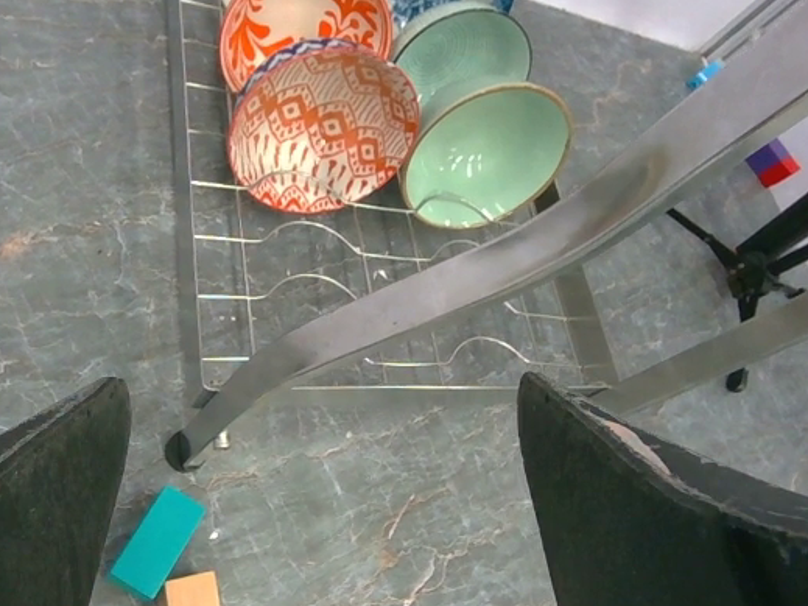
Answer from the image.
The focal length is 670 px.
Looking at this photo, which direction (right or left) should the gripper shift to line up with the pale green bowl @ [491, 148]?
Right
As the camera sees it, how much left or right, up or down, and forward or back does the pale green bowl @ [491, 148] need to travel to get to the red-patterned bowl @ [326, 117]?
11.4 centimetres left, 1.3 centimetres up, 3.1 centimetres back
